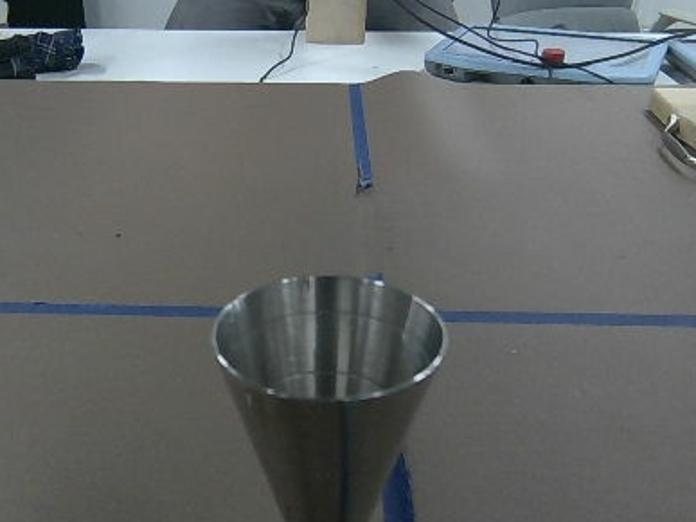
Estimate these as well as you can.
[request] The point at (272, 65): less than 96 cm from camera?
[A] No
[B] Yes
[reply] A
